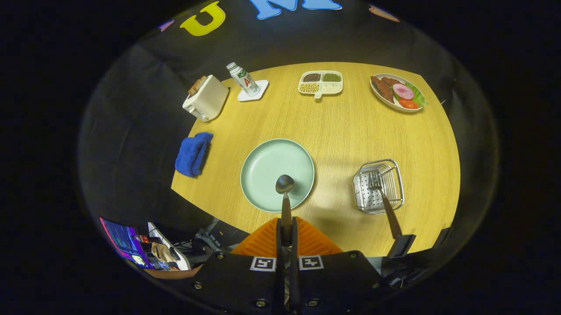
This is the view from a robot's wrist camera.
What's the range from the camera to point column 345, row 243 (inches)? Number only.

10.0

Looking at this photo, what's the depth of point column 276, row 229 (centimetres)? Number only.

11.0

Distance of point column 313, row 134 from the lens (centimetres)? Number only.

38.6

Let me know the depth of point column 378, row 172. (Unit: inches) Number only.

10.9

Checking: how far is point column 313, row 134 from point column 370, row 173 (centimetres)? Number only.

19.3

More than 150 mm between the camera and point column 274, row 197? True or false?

true

